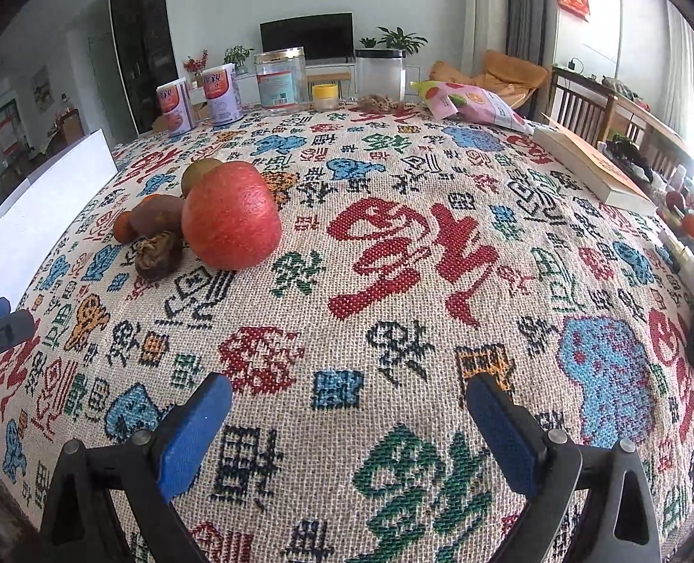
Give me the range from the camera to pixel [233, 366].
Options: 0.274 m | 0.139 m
0.139 m
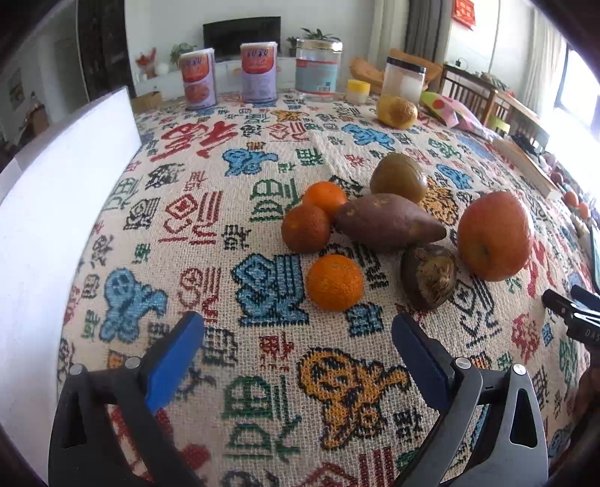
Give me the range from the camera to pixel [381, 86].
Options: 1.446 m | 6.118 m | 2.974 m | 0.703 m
1.446 m
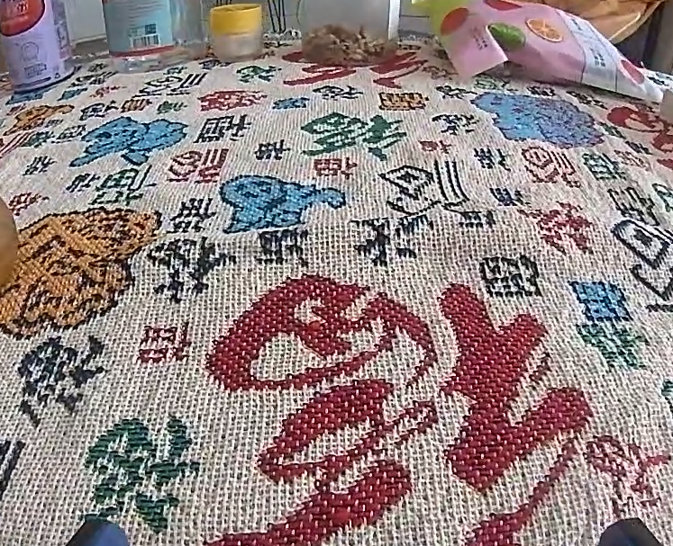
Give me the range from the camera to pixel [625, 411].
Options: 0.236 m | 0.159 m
0.159 m
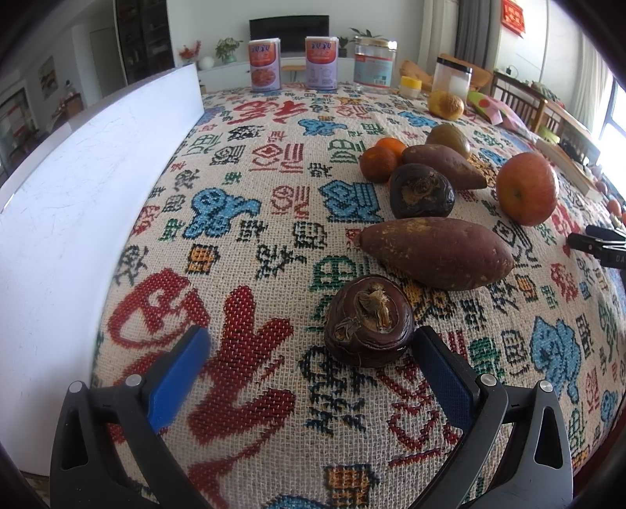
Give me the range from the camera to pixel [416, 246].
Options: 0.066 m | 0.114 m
0.114 m
